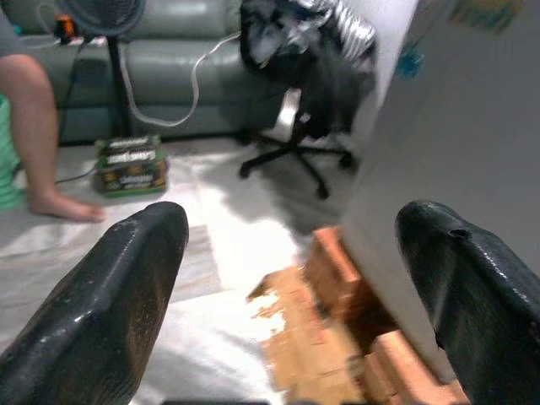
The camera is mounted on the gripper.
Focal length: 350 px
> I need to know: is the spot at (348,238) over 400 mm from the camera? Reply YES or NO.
YES
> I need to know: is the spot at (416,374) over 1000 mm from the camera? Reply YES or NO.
NO
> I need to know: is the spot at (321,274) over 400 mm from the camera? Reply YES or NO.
YES
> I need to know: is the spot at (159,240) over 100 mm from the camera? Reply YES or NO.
NO
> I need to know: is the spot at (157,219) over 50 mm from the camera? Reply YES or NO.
YES
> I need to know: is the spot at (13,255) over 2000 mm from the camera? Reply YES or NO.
NO
